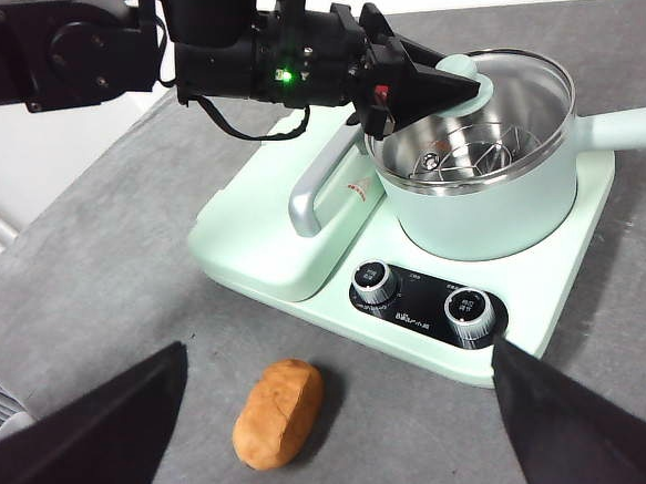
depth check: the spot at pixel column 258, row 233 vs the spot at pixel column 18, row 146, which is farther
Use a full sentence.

Ranking the spot at pixel column 258, row 233 and the spot at pixel column 18, row 146 by depth, the farther comes out as the spot at pixel column 18, row 146.

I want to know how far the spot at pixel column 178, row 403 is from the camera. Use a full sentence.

The camera sees the spot at pixel column 178, row 403 at a depth of 11.9 centimeters.

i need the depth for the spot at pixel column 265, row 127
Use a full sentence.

From the lens, the spot at pixel column 265, row 127 is about 76.2 centimeters away.

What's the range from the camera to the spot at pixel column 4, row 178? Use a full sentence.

In camera coordinates, the spot at pixel column 4, row 178 has a depth of 134.6 centimeters.

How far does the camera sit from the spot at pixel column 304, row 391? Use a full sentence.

The estimated depth of the spot at pixel column 304, row 391 from the camera is 40.3 centimeters.

